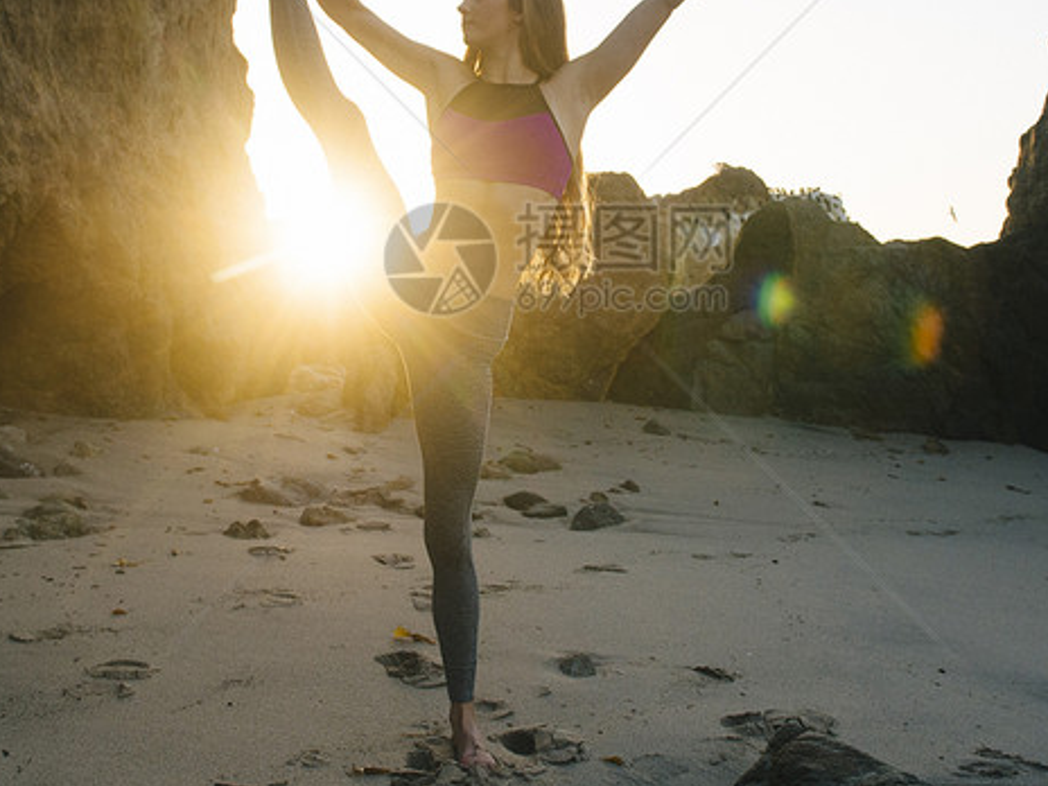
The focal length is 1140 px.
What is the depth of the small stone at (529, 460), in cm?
682.0
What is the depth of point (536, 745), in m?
2.633
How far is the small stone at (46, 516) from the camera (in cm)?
421.5
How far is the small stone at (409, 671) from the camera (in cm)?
307.8
